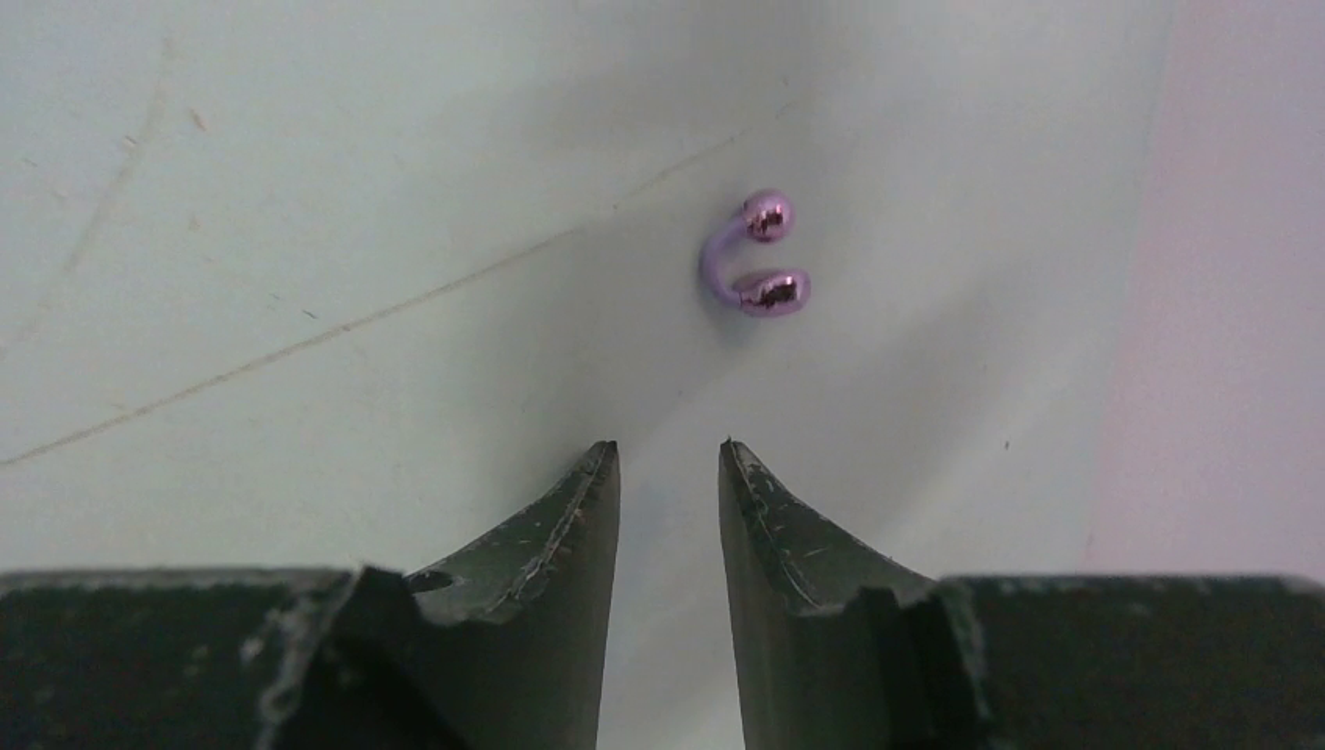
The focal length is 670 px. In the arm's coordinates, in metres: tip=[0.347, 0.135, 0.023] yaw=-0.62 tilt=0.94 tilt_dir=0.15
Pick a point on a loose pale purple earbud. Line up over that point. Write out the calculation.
Loose pale purple earbud: pixel (750, 260)
Spot straight below the gripper: (632, 441)
Gap right in the image ≈ 0.039 m
Gap up in the image ≈ 0.038 m
Image right, in the arm's axes = (cos(yaw), sin(yaw)) = (cos(-0.62), sin(-0.62)) = (0.814, -0.581)
Image up, in the arm's axes = (-sin(yaw), cos(yaw)) = (0.581, 0.814)
Move = gap right × image right + gap up × image up = 0.039 × (0.814, -0.581) + 0.038 × (0.581, 0.814) = (0.054, 0.008) m
Target = tip + move = (0.347, 0.135) + (0.054, 0.008) = (0.401, 0.143) m
Length of the move = √(0.054² + 0.008²) = 0.055 m
Lined up already (within 0.02 m)? 0.055 ≥ 0.02, so no
